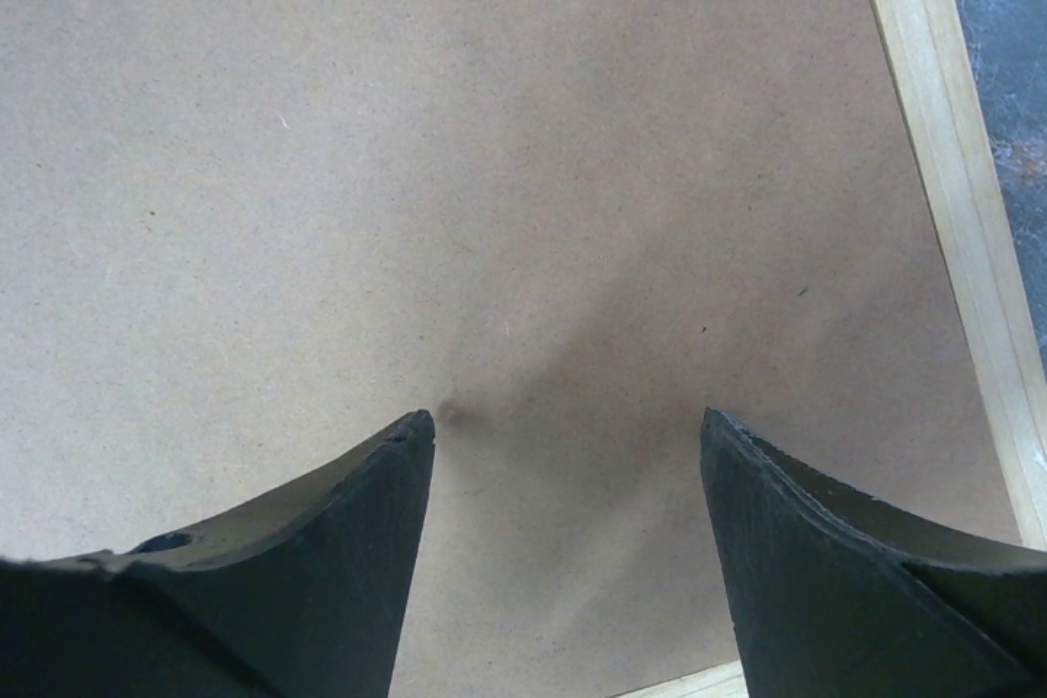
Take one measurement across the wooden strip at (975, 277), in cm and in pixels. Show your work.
Actual size ≈ 1.7 cm
Edge pixels: (951, 284), (1019, 267)
Apparent size = √((1019 - 951)² + (284 - 267)²) = 70 px
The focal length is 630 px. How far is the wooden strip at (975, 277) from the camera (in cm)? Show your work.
Depth = focal length · actual size / apparent size = 630 · 1.7 / 70 = 15.3 cm
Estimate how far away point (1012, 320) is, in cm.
15.7
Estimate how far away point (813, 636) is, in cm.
8.0
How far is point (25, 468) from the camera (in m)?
0.170
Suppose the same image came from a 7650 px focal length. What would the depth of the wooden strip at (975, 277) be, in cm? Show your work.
Depth = focal length · actual size / apparent size = 7650 · 1.7 / 70 = 185.8 cm
